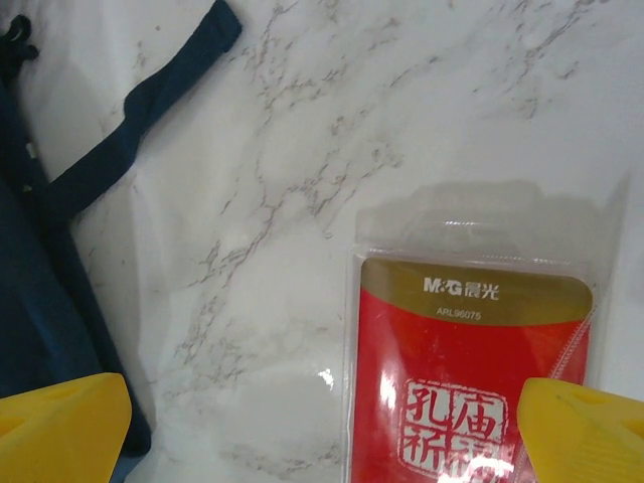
Trimming a strip off just one side edge, which side, right or left, would you crop to cut out the dark strap @ x=108, y=161 but keep the red packet @ x=453, y=337?
[A] left
[B] right
=> A
Which way, left or right, would the dark strap @ x=108, y=161 travel in the picture if someone kicked it straight away from the red packet @ x=453, y=337?
[A] left
[B] right
=> A
If you swept your eyes up from the bottom edge of the picture, which of the red packet @ x=453, y=337 or the dark strap @ x=108, y=161 would you come to first?
[A] the red packet
[B] the dark strap
=> A
Placing a thin print of this photo face up on a lightbox and looking down, which side would the navy fabric @ x=54, y=336 appear on: right or left?
[A] left
[B] right
=> A
If the dark strap @ x=108, y=161 gets picked up only if it is not farther from the camera than the red packet @ x=453, y=337, does the dark strap @ x=108, y=161 get picked up?
[A] yes
[B] no
=> B
